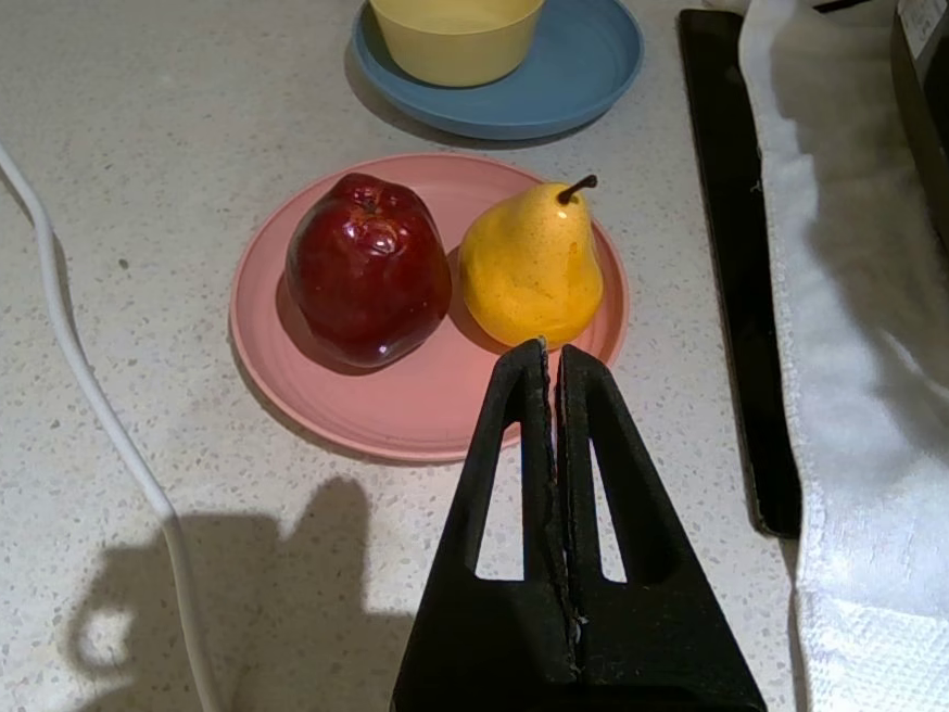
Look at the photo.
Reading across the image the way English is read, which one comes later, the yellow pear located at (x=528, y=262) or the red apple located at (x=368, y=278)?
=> the yellow pear
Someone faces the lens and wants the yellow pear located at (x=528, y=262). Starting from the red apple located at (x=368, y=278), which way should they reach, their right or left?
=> left
